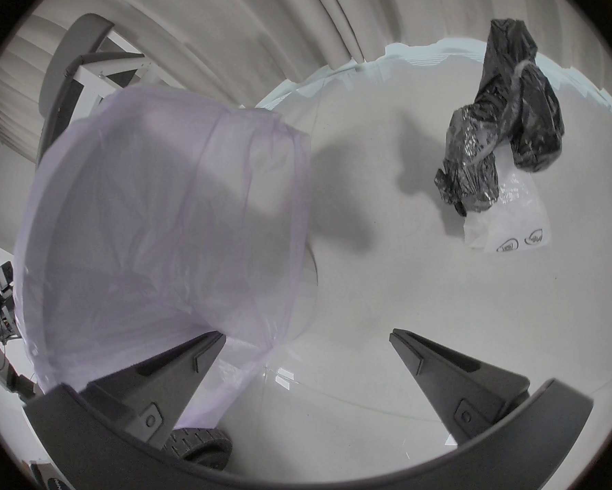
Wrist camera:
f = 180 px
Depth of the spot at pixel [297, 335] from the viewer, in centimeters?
approx. 22.5cm
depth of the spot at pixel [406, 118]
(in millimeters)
approx. 236mm
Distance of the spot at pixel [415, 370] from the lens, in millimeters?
approx. 65mm
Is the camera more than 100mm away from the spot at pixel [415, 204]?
yes
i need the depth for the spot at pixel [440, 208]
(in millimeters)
approx. 178mm
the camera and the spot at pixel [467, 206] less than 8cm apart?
no
